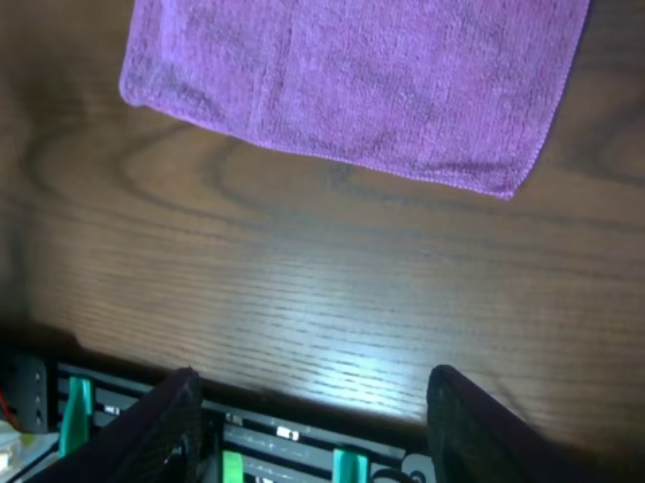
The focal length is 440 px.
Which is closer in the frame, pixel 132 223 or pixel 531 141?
pixel 531 141

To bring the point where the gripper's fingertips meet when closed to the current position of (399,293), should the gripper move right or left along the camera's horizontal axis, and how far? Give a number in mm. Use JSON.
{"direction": "right", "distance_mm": 51}

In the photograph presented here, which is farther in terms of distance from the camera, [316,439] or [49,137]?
[49,137]

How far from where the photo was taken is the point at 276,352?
0.310m

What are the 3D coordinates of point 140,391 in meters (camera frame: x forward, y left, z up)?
(0.335, 0.142, -0.117)

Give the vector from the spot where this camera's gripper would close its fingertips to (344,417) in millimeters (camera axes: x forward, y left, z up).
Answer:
(200, -18, -85)

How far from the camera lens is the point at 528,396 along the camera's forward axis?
25.2 cm

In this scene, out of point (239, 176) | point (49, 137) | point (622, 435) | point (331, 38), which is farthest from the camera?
point (49, 137)

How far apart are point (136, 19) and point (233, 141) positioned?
12.8 cm

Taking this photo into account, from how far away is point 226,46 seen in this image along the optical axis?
303 mm

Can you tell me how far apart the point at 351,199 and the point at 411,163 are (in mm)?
44

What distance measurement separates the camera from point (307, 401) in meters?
0.304

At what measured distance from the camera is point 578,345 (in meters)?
0.241

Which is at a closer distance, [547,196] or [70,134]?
[547,196]

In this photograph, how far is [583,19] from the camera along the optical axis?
0.228 metres

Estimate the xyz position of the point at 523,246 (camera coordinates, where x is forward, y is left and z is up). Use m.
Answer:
(0.248, -0.113, -0.003)

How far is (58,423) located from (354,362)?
26.8 centimetres

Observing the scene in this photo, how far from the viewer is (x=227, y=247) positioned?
12.53 inches

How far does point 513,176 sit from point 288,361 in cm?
18.9

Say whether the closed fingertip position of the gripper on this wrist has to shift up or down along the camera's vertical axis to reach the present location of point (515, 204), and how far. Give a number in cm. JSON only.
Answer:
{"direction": "up", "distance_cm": 5.5}

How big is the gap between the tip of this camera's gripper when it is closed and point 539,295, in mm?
196

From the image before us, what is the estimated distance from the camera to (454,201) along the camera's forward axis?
0.850 feet

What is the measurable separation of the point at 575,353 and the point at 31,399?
0.416 metres

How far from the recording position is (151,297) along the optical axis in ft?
1.142

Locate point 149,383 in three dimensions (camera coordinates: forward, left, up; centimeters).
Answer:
(33.9, 13.6, -11.2)

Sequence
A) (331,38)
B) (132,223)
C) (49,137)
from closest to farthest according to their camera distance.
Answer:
(331,38) < (132,223) < (49,137)

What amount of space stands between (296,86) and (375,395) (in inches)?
8.28
